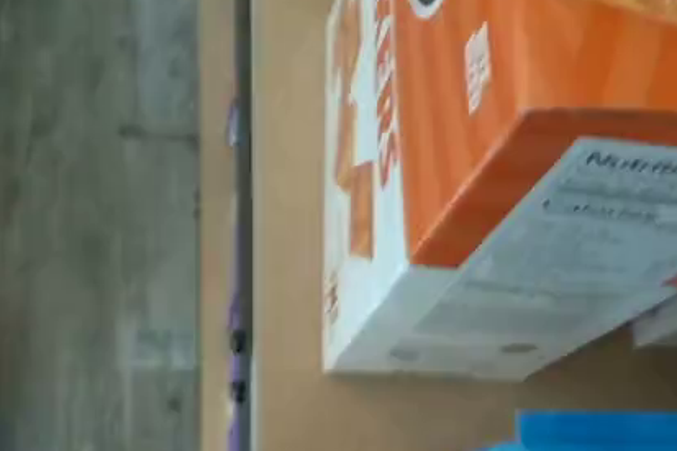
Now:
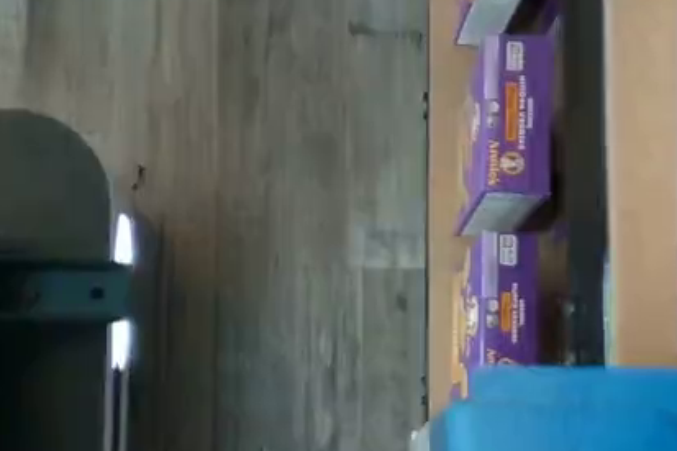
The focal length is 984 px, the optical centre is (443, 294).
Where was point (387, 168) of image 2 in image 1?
[159, 267]
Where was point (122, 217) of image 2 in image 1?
out of view
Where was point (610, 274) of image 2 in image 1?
[256, 296]
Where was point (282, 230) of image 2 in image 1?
[43, 333]
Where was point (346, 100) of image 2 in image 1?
[116, 201]
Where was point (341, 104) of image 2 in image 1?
[110, 204]
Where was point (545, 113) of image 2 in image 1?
hidden
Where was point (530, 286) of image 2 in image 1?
hidden
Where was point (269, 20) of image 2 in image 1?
[33, 121]
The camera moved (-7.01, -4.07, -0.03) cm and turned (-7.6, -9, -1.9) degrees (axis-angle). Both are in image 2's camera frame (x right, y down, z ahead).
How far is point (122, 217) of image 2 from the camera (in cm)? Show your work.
Match in image 1: out of view, so can't triangulate
Depth ≈ 74.7 cm
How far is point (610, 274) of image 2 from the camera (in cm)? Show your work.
Match in image 1: (256, 296)
Lens distortion: small
Without the rotation = (256, 296) rotated by (7.6, 9, 1.9) degrees = (414, 162)
Disparity in x = 414 − 610 = -196 px
Pixels from centre = 414 − 443 = -29 px
Depth = (focal length × move right − pixels from centre × move ahead) ÷ disparity = (984 × (-7.01) − (-29) × (-0.03)) ÷ (-196) = (-6897.84 − 0.87) ÷ (-196) = -6898.71 ÷ (-196) = 35.2 cm
